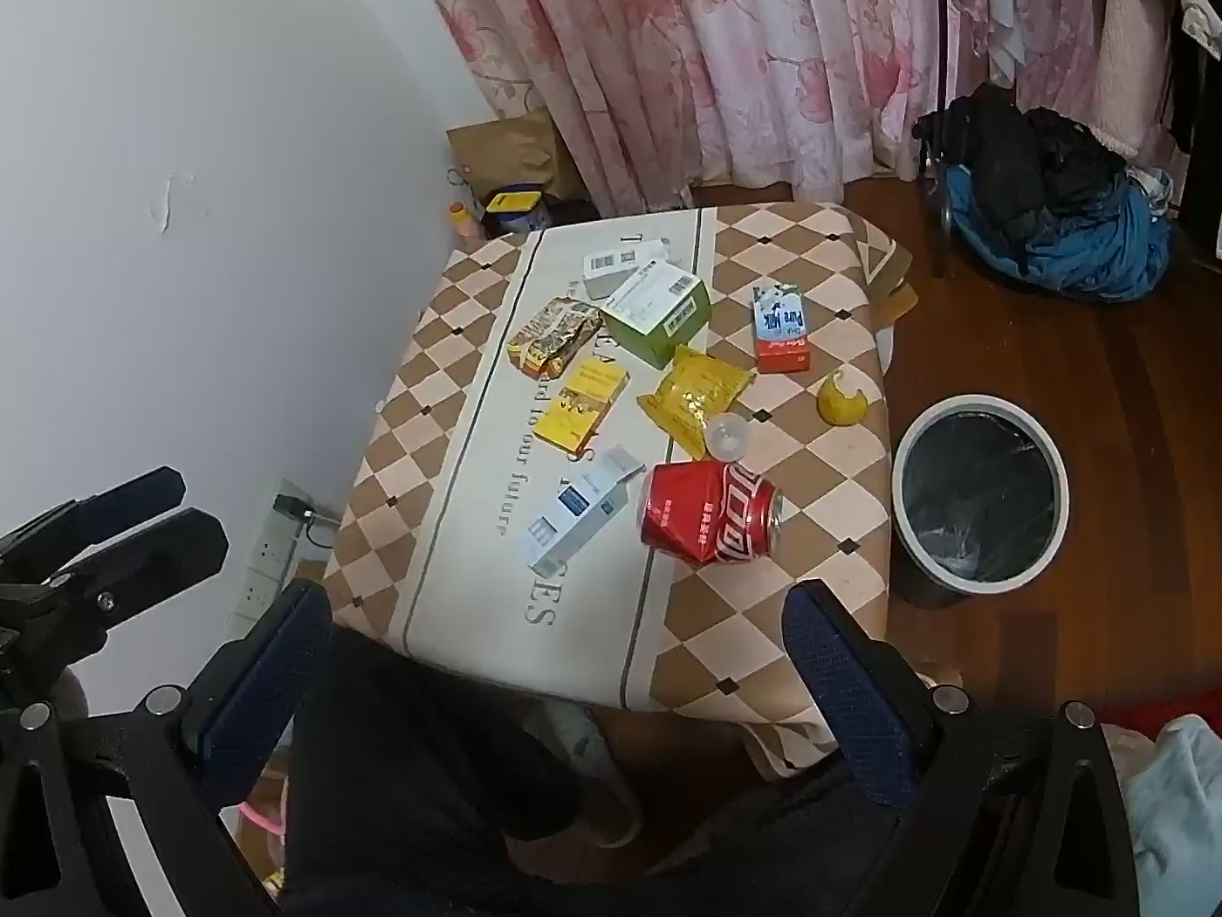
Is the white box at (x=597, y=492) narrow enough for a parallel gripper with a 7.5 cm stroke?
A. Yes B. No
A
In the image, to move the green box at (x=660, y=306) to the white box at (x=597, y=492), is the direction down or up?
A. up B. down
B
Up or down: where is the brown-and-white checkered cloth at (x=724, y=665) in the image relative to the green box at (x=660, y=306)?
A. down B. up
A
